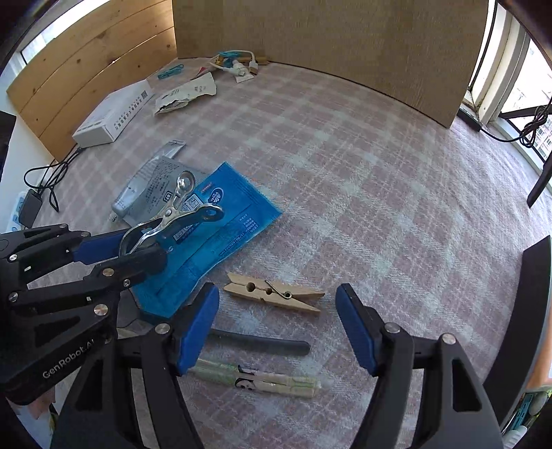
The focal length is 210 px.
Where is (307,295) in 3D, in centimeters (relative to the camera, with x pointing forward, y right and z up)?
(12.0, 1.8, -3.8)

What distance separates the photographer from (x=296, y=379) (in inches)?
3.98

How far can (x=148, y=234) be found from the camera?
123 mm

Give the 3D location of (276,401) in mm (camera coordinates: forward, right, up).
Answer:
(100, 0, -106)

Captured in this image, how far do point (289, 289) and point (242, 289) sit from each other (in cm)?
2.9

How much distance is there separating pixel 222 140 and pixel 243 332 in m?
0.17

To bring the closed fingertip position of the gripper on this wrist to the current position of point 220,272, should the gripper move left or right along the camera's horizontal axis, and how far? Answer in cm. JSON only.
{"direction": "left", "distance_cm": 3.8}

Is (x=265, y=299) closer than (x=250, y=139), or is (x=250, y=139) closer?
(x=265, y=299)

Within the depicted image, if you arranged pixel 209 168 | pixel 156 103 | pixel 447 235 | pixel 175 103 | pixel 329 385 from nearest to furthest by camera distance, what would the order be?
pixel 329 385 < pixel 447 235 < pixel 209 168 < pixel 175 103 < pixel 156 103

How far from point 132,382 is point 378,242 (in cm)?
21.6

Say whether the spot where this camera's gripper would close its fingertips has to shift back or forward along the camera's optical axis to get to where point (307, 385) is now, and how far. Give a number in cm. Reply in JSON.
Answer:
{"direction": "back", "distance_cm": 3.2}

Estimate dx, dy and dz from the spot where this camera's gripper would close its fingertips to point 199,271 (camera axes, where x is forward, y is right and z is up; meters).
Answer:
(0.004, -0.052, 0.009)

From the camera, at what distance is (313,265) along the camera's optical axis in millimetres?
133

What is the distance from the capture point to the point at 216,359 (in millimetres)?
114

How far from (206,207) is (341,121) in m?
0.15

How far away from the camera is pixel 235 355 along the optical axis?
114 millimetres

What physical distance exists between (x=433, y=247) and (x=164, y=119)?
0.32 metres

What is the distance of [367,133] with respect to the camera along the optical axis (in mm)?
175

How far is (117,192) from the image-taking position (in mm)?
179

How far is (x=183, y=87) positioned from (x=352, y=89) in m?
0.23

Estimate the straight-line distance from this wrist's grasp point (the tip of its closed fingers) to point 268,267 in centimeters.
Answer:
1.5

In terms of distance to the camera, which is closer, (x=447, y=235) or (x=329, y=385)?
(x=329, y=385)

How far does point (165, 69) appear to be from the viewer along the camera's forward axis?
316mm

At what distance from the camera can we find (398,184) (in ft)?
0.49

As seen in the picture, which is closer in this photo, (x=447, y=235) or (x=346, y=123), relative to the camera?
(x=447, y=235)

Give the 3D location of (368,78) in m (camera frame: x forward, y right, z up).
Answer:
(0.197, 0.115, 0.190)

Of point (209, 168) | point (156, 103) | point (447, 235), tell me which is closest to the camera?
point (447, 235)
